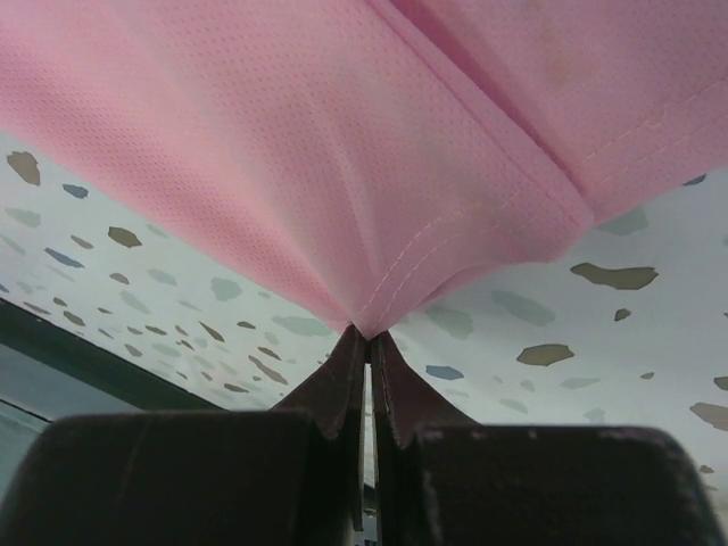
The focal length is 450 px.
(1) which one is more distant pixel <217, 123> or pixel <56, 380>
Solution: Pixel <56, 380> is the farther one.
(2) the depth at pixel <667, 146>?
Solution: Depth: 0.084 meters.
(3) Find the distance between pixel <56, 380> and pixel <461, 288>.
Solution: About 0.465 meters apart.
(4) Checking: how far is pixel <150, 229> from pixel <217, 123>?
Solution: Best guess: 0.075 meters.
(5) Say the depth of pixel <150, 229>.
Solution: Its depth is about 0.166 meters.
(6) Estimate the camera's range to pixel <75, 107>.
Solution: Looks like 0.121 meters.
